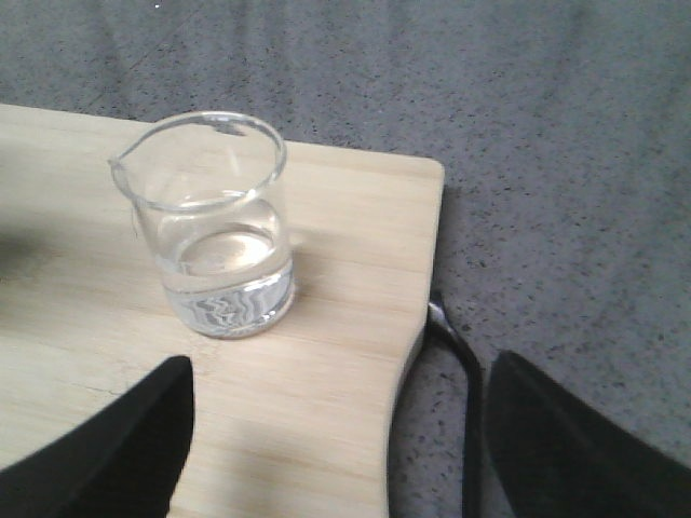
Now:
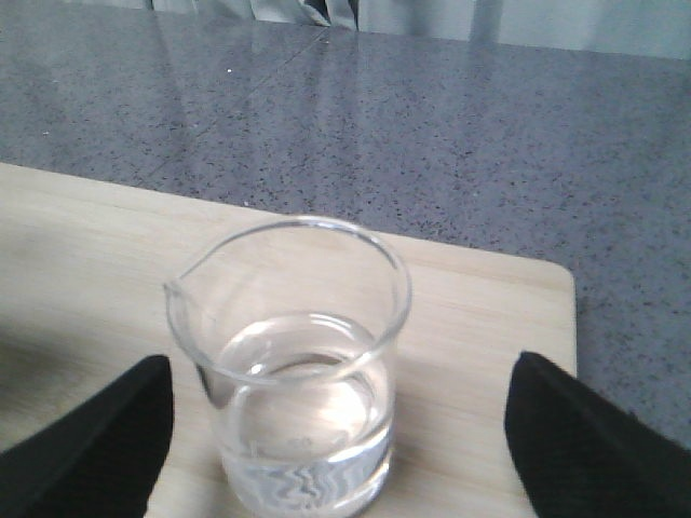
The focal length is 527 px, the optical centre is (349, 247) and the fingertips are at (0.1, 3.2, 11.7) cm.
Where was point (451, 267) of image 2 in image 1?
[350, 165]
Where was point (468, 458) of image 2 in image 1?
[350, 289]
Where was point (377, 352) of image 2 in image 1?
[261, 191]
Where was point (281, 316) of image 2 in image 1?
[202, 194]
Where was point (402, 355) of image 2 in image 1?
[308, 229]
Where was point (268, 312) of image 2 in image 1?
[191, 191]
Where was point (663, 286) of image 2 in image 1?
[521, 176]
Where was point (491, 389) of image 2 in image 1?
[373, 246]
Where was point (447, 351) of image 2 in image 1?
[342, 224]
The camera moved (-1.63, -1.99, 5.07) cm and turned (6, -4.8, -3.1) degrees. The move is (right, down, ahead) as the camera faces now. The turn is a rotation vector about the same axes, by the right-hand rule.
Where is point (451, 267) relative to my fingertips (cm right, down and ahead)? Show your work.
Same point in image 1: (350, 165)
Lens distortion: small
Without the rotation = (350, 165) rotated by (-6, 4.8, 3.1) degrees = (397, 222)
Shift in x = 397 - 451 = -54 px
Pixels from centre = 397 - 349 = 48 px
Depth = (focal length * move right - pixels from centre * move ahead) / shift = (527 * (-1.63) - 48 * 5.07) / (-54) = (-859.01 - 243.36) / (-54) = -1102.37 / (-54) = 20.4 cm
Right of the camera = (x - centre x) * depth / focal length = (451 - 349) * 20.4 / 527 = 3.9 cm
Down from the camera = (y - centre y) * depth / focal length = (267 - 247) * 20.4 / 527 = 0.8 cm
Offset = (right, down, depth) - fingertips = (3.9, 0.8, 20.4) - (0.1, 3.2, 11.7) = (3.8, -2.4, 8.7) cm
Would closing now pinch that exact spot? no
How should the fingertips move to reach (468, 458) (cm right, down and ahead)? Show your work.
Same point in image 1: (350, 289)
Lens distortion: small
Without the rotation = (350, 289) rotated by (-6, 4.8, 3.1) degrees = (391, 347)
Shift in y = 347 - 458 = -111 px
Pixels from centre = 347 - 247 = 100 px
Depth = (focal length * move down - pixels from centre * move ahead) / shift = (527 * (-1.99) - 100 * 5.07) / (-111) = (-1048.73 - 507) / (-111) = -1555.73 / (-111) = 14.0 cm
Right of the camera = (x - centre x) * depth / focal length = (468 - 349) * 14.0 / 527 = 3.2 cm
Down from the camera = (y - centre y) * depth / focal length = (458 - 247) * 14.0 / 527 = 5.6 cm
Offset = (right, down, depth) - fingertips = (3.2, 5.6, 14.0) - (0.1, 3.2, 11.7) = (3.1, 2.4, 2.3) cm
Would closing now pinch that exact spot? no
